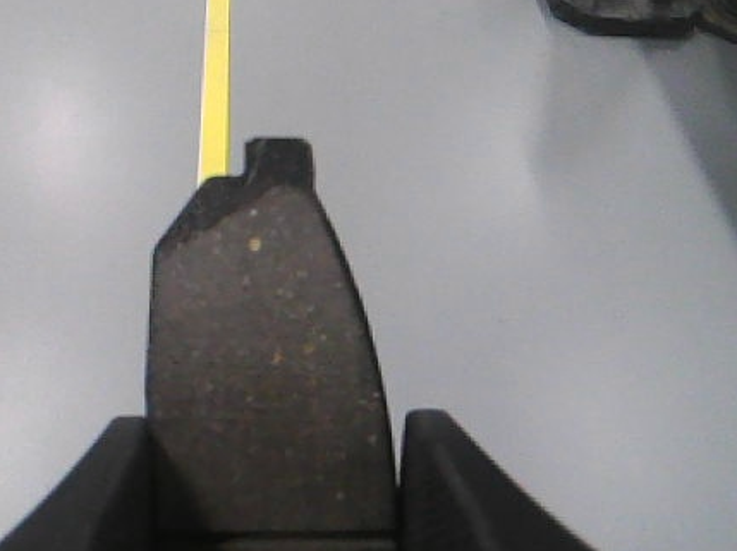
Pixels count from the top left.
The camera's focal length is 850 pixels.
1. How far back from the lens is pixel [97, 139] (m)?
Its depth is about 1.601 meters.
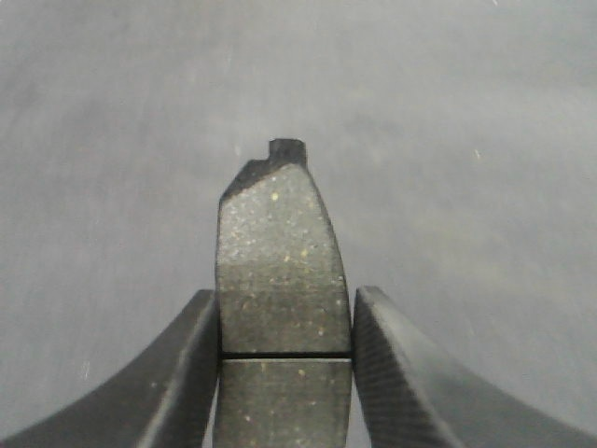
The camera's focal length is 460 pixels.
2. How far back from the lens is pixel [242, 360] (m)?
Its depth is about 0.082 meters.
